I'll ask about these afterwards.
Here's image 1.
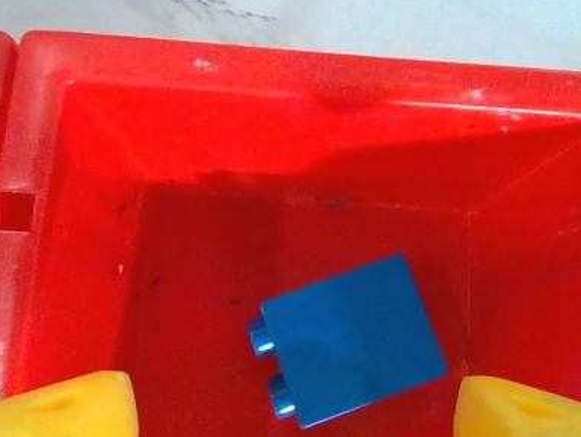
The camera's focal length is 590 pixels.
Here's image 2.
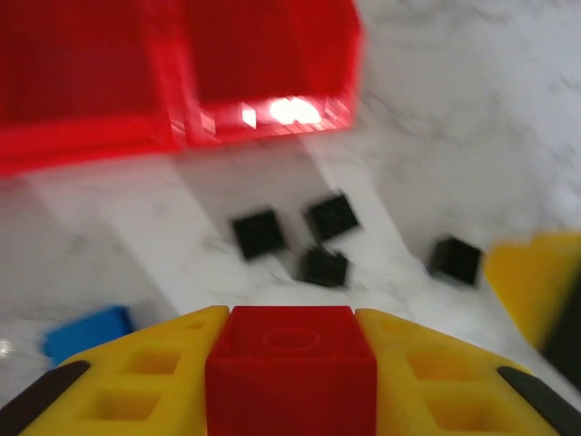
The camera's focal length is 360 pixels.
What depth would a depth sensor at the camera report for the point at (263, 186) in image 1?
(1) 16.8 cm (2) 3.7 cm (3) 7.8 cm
1

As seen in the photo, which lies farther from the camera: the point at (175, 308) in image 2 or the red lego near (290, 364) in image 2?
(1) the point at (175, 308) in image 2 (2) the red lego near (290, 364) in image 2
1

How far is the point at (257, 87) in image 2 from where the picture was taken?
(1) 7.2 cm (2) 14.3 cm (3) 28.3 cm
3

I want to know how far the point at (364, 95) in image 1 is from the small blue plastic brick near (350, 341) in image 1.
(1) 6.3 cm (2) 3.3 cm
1

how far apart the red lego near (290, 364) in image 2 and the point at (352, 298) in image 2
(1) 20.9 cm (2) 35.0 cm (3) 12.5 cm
1

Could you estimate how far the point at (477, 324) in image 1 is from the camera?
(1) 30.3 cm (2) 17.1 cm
2

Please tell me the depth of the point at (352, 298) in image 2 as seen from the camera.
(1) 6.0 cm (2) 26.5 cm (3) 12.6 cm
2

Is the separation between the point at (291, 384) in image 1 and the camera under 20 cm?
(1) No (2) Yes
2

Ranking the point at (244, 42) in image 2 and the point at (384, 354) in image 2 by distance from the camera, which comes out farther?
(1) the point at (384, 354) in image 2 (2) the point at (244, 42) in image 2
2

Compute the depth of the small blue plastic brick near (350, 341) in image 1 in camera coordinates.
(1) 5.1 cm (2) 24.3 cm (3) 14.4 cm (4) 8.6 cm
3

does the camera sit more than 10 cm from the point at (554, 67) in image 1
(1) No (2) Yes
2

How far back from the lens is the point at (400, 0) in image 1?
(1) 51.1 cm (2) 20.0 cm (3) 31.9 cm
2

